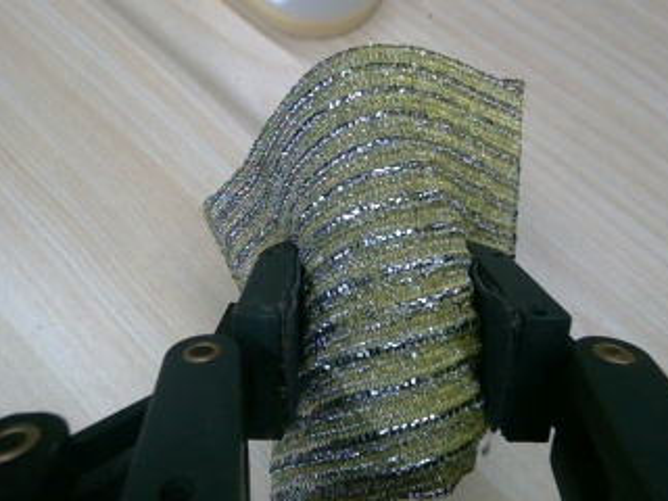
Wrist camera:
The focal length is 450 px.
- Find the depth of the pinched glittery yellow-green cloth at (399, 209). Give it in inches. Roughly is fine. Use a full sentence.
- Measured from the camera, the pinched glittery yellow-green cloth at (399, 209) is 3 in away.
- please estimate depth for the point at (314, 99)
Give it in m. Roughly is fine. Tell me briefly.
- The point at (314, 99) sits 0.10 m from the camera.
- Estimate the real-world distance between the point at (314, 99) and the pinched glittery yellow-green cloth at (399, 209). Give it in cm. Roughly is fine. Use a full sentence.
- The 3D distance between the point at (314, 99) and the pinched glittery yellow-green cloth at (399, 209) comes to 3 cm.
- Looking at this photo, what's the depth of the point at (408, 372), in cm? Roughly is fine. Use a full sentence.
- The point at (408, 372) appears at a camera distance of 8 cm.
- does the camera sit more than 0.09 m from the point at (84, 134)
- yep
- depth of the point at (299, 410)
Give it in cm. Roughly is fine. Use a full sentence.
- Looking through the camera, the point at (299, 410) is about 9 cm away.
